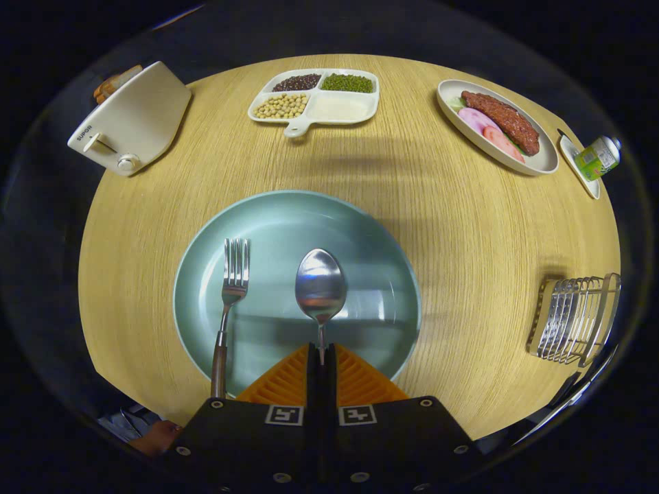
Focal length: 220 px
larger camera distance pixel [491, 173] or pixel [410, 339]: Pixel [491, 173].
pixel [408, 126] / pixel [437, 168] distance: 2.8in.
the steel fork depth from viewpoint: 6.8in.
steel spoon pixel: [320, 285]
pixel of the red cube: Can't see any red cube.
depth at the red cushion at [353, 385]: Red cushion not found.
